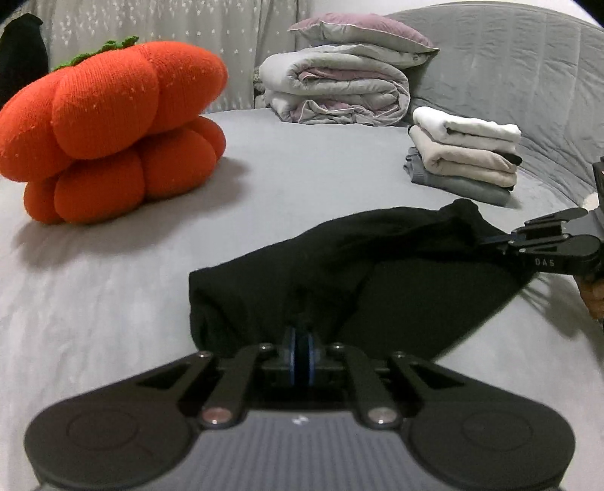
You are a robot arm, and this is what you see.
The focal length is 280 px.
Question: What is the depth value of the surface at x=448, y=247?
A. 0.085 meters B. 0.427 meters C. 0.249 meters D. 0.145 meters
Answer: C

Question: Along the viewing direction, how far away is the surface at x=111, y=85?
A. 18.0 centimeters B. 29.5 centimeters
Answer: A

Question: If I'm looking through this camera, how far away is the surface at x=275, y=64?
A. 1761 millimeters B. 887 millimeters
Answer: B

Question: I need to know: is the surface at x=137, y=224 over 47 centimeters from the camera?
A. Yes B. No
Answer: B

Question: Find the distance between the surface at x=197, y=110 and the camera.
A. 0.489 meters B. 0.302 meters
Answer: B

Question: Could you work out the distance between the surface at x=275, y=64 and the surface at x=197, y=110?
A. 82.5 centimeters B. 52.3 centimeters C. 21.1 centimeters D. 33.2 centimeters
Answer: A

